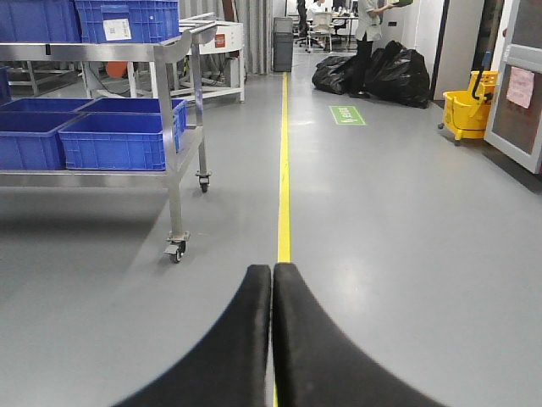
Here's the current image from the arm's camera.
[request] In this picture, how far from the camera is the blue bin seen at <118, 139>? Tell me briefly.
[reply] The camera is 1.70 m from the blue bin seen at <118, 139>.
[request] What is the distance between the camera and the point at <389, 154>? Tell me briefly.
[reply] That's 3.13 m.
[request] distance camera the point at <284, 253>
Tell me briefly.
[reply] Somewhere near 1.90 m.
